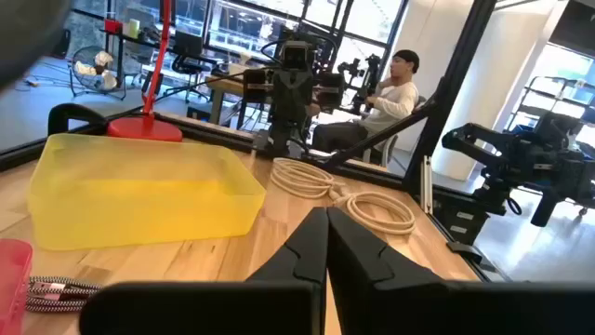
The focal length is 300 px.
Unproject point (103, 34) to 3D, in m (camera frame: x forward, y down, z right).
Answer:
(4.088, -1.861, -2.686)

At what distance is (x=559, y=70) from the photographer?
13.355 feet

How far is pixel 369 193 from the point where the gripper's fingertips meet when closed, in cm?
57.2

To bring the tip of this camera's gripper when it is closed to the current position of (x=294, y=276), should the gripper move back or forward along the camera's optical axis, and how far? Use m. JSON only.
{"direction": "back", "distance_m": 0.050}

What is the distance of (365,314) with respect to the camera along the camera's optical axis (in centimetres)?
6.3

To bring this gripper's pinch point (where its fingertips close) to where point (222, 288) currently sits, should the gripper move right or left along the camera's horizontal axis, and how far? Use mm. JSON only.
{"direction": "left", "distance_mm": 19}

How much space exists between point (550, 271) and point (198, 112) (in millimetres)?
3390

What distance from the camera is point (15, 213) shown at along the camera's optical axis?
0.340 meters

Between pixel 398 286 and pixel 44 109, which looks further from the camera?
pixel 44 109

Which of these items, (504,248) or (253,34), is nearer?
(504,248)

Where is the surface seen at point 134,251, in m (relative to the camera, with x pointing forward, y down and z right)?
(0.337, 0.091, -0.186)

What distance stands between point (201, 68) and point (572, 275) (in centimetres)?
478.5

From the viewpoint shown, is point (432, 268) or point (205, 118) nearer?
point (432, 268)

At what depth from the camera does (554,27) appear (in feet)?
12.316

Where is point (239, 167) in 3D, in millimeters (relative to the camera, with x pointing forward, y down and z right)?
(482, -4, -96)

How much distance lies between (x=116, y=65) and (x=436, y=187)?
14.947ft

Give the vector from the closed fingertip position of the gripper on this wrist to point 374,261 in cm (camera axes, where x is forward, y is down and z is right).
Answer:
(-4.3, 0.1, 0.6)

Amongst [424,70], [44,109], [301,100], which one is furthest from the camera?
[424,70]

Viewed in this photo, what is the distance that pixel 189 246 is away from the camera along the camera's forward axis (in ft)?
1.216

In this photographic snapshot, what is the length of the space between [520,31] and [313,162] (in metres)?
4.621

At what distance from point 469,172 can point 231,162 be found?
5062mm

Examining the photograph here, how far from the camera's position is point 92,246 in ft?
1.052

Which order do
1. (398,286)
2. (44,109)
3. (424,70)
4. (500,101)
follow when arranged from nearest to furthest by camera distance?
(398,286) < (44,109) < (500,101) < (424,70)

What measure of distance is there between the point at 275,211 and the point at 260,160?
24.2 centimetres

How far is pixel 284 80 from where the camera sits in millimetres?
551

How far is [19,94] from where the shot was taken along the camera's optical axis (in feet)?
10.246

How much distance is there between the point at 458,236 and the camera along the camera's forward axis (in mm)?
834
